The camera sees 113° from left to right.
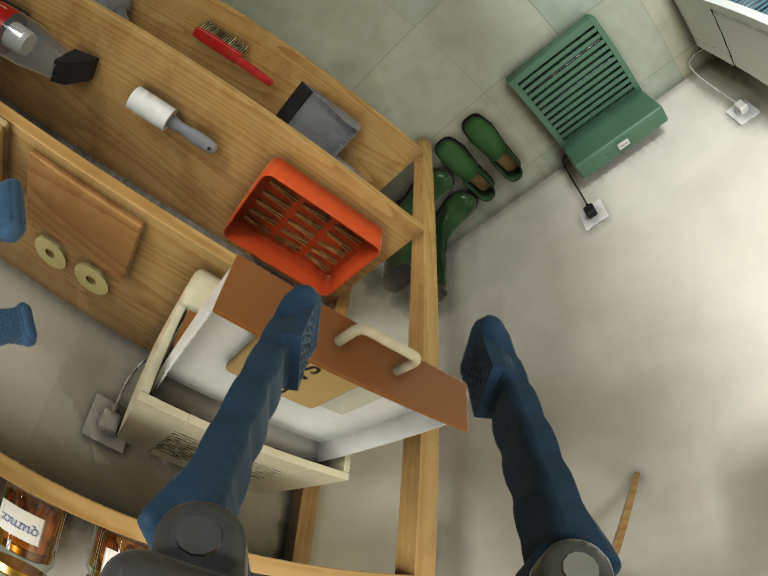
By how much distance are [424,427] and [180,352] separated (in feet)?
0.828

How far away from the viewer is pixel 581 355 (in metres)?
0.847

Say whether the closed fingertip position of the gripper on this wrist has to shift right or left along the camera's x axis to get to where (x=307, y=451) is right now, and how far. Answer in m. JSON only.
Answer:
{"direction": "left", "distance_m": 0.112}

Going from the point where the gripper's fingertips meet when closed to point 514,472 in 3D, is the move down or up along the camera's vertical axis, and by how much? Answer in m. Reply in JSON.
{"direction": "down", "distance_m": 0.036}

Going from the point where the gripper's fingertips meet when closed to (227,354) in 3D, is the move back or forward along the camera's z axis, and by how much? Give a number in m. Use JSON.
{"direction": "forward", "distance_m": 0.189}

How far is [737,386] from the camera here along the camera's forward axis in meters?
0.505

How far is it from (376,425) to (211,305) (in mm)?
271

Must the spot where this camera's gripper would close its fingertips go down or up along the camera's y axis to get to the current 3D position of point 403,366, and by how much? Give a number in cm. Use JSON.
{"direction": "down", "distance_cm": 4.2}

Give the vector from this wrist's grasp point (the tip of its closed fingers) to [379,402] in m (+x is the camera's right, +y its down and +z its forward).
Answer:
(-0.009, 0.103, 0.236)

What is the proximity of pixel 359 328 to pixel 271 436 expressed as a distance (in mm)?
299

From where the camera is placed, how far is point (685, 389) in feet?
1.958

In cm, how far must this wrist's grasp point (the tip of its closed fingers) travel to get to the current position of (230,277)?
13.8

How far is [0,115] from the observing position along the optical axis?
0.292m

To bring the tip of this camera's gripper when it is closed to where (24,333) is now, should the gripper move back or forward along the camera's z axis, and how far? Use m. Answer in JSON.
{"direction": "forward", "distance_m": 0.024}

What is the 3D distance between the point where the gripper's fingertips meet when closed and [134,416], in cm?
39.8

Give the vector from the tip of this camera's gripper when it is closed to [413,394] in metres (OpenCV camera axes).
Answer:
(0.021, 0.069, 0.146)

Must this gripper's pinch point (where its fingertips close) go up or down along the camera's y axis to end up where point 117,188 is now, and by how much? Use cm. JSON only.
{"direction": "up", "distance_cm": 14.4}

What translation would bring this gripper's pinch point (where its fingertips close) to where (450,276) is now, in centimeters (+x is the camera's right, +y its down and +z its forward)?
(24.4, -6.4, 126.9)

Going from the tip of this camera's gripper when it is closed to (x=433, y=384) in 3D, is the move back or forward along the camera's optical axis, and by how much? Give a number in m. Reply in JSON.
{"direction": "forward", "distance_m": 0.170}

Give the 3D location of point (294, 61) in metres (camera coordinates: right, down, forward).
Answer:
(-0.246, -0.622, 0.929)
